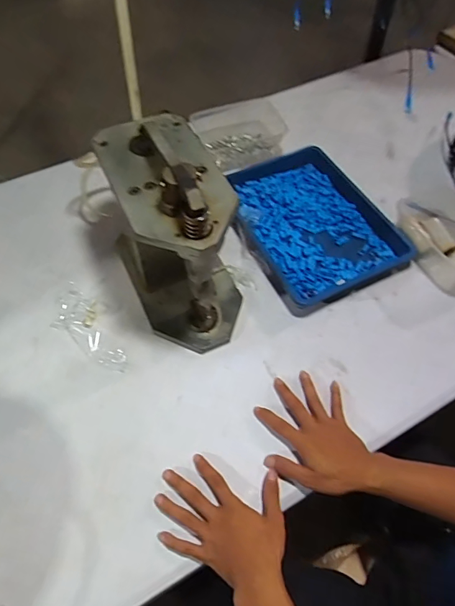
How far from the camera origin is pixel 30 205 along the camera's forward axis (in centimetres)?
80.5

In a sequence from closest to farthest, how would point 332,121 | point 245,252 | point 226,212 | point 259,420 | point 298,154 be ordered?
point 226,212 < point 259,420 < point 245,252 < point 298,154 < point 332,121

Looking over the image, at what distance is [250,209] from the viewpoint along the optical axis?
2.567 feet

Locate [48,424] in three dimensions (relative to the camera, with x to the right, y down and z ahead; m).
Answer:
(-0.243, 0.165, 0.585)

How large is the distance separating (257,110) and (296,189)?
0.761ft

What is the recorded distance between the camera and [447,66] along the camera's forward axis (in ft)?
3.52

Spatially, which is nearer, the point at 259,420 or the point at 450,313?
the point at 259,420

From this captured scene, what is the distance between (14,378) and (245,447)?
0.35 metres

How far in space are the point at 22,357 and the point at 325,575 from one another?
1.704 ft

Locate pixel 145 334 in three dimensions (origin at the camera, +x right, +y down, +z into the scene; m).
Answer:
(-0.126, 0.049, 0.660)

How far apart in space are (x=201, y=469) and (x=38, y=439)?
0.22m

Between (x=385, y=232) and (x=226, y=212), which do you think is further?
(x=385, y=232)

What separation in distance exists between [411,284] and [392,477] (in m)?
0.35

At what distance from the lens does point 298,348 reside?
66.2 centimetres

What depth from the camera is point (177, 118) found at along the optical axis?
1.987 feet

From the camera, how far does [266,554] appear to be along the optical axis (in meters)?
0.46

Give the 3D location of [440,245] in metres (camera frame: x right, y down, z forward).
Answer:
(0.366, -0.099, 0.739)

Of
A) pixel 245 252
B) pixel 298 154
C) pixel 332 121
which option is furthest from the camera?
pixel 332 121

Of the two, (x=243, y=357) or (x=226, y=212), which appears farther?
(x=243, y=357)

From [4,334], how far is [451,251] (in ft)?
2.44

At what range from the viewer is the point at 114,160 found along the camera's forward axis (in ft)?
1.85

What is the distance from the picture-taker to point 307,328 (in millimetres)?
680

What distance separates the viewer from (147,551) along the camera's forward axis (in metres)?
0.51
